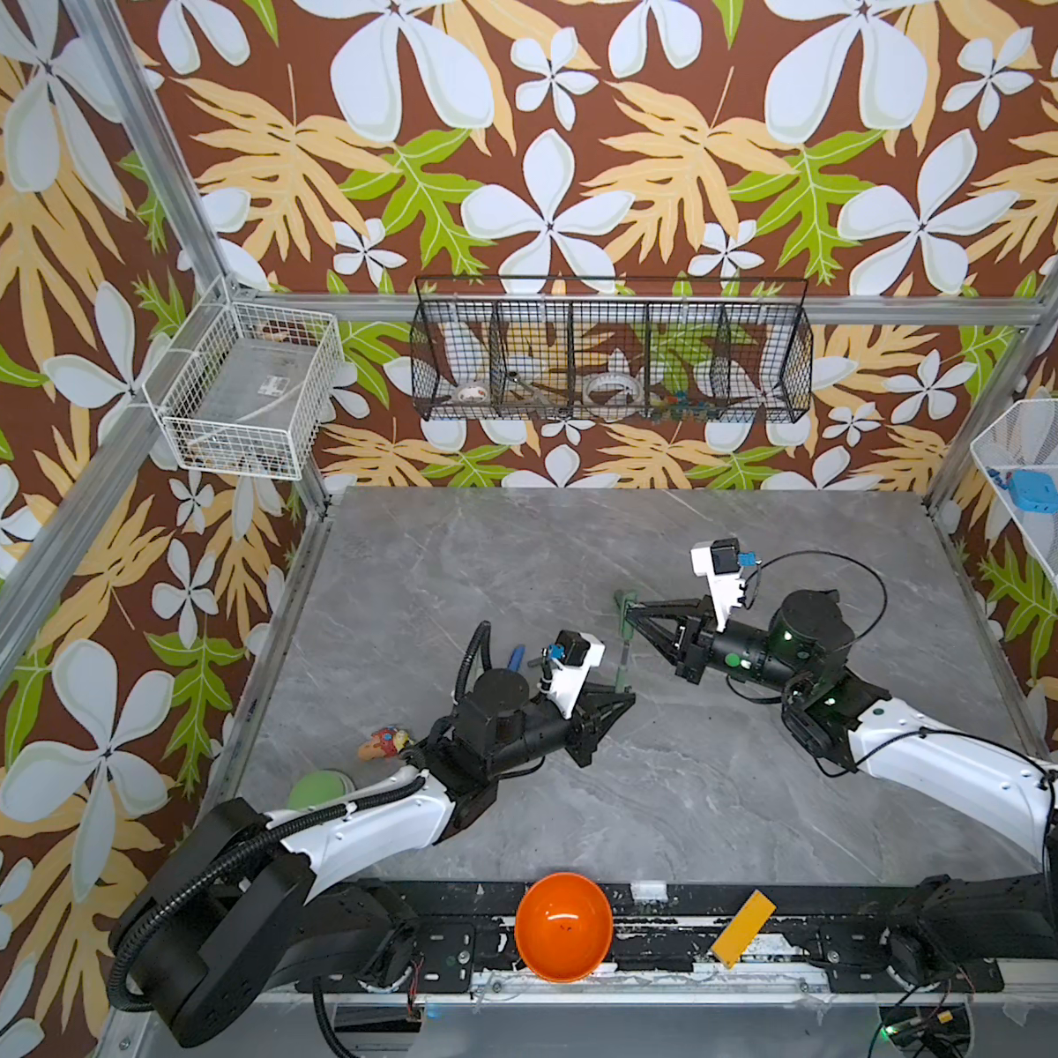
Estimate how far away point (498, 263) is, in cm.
91.8
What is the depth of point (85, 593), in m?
0.693
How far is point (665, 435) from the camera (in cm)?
116.8
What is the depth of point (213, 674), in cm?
93.6
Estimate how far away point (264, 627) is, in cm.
109.6
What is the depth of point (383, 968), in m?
0.659
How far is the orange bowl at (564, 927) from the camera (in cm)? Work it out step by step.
Endpoints: (513, 927), (614, 927)
True span ≈ 11.6 cm
Span in the image = 614 − 513 = 101 px
Focal length ≈ 650 px
Depth = focal length × true span ÷ span in the image = 650 × 11.6 ÷ 101 = 74.7 cm
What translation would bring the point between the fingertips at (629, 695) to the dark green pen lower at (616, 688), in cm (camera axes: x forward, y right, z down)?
-2.3, -1.7, -1.3
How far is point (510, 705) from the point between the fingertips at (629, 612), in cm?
17.5
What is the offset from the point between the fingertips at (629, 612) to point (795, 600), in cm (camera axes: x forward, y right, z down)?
-10.9, 15.4, -1.9
